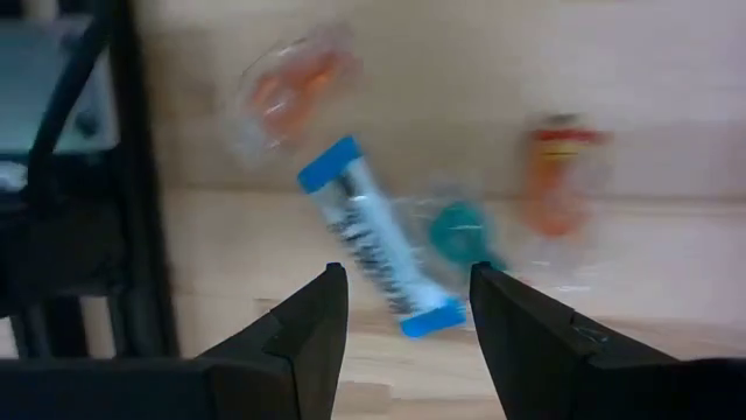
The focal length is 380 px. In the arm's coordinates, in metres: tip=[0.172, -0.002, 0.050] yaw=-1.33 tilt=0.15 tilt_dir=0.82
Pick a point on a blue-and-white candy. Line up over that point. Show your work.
Blue-and-white candy: pixel (373, 243)
Spot straight below the gripper: (410, 226)
Gap right in the image ≈ -0.016 m
Gap up in the image ≈ -0.005 m
Image right, in the arm's axes = (cos(yaw), sin(yaw)) = (cos(-1.33), sin(-1.33)) = (0.238, -0.971)
Image up, in the arm's axes = (-sin(yaw), cos(yaw)) = (0.971, 0.238)
Move = gap right × image right + gap up × image up = -0.016 × (0.238, -0.971) + (-0.005) × (0.971, 0.238) = (-0.009, 0.014) m
New position = tip + move = (0.172, -0.002) + (-0.009, 0.014) = (0.163, 0.012) m
Length of the move = √((-0.009)² + 0.014²) = 0.017 m
Lined up already (within 0.02 m)? 0.017 < 0.02, so yes
